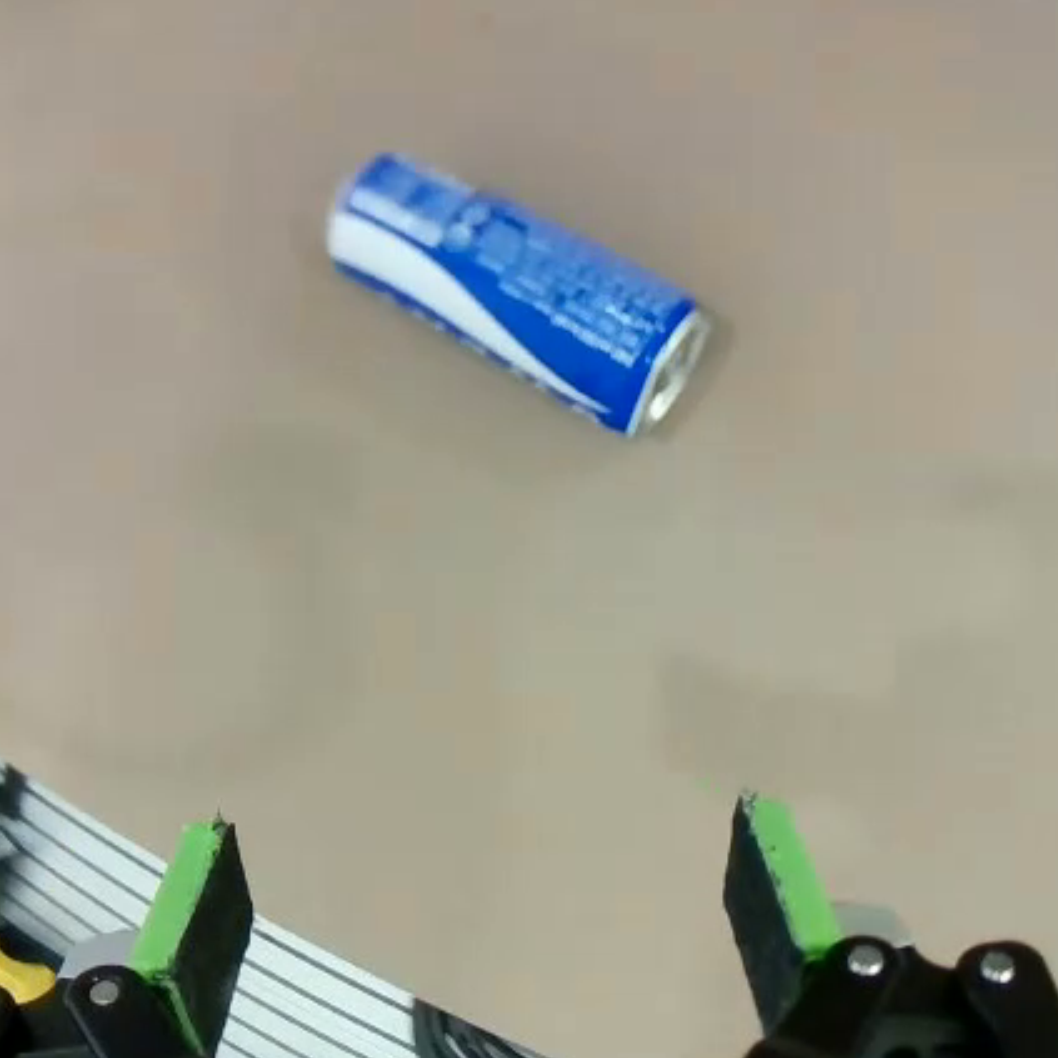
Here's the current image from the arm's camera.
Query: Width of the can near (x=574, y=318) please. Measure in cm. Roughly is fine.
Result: 5 centimeters, roughly.
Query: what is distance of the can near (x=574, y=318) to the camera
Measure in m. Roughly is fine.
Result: Looks like 0.29 meters.
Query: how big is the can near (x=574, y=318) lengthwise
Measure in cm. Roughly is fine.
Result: I make the can near (x=574, y=318) about 14 centimeters.
